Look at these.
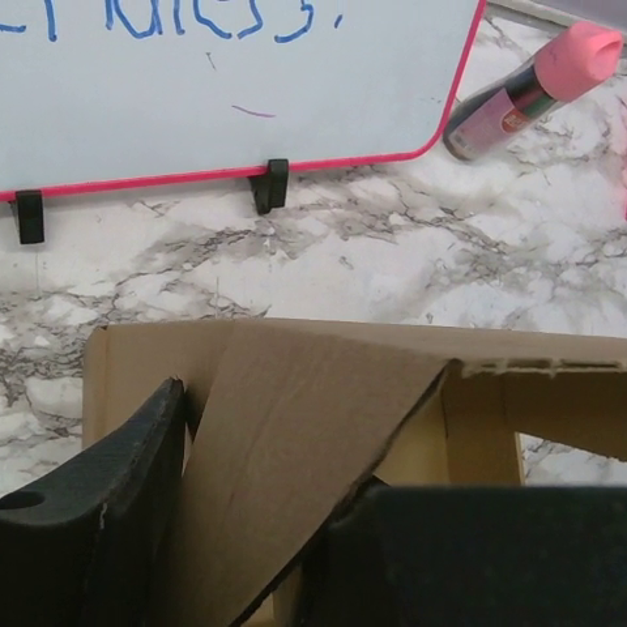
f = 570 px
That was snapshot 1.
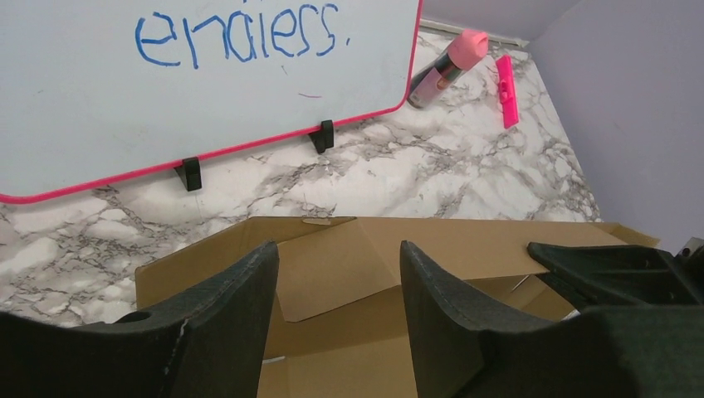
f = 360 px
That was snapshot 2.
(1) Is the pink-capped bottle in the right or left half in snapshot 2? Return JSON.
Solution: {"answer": "right"}
